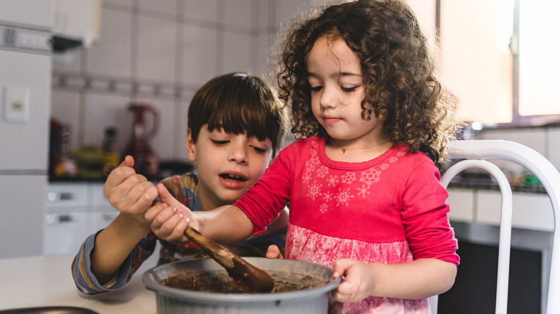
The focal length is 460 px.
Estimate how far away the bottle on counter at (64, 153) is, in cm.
271.4
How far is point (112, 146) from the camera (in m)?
3.041
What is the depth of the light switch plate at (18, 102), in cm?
179.4
